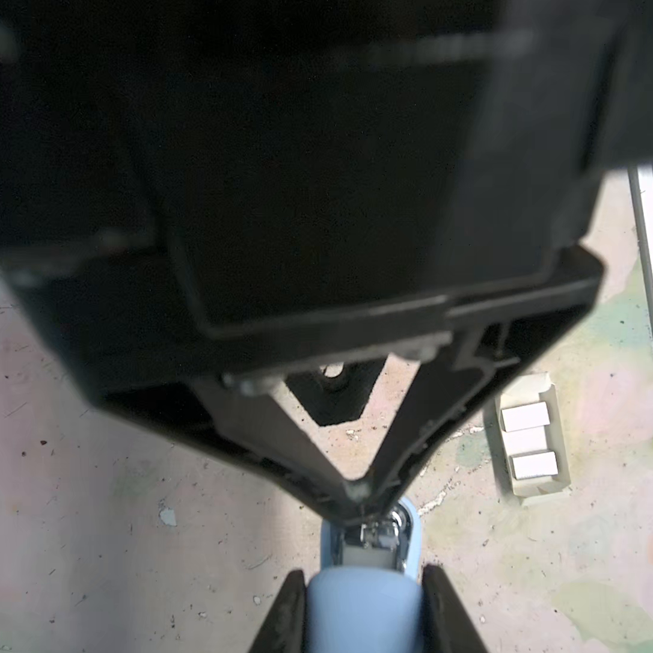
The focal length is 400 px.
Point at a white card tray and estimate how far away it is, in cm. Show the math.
Position in the image: (537, 493)
Edges: (500, 444), (562, 433)
Size in the image = √((562 − 500)² + (444 − 433)²) = 63 px
Real size ≈ 3.7 cm
Distance = focal length × real size ÷ size in the image = 400 × 3.7 ÷ 63 = 23.5 cm
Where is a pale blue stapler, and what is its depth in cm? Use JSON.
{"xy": [363, 632], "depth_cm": 7.0}
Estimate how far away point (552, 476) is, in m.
0.235
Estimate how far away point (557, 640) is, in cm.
23.7
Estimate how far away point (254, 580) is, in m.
0.252
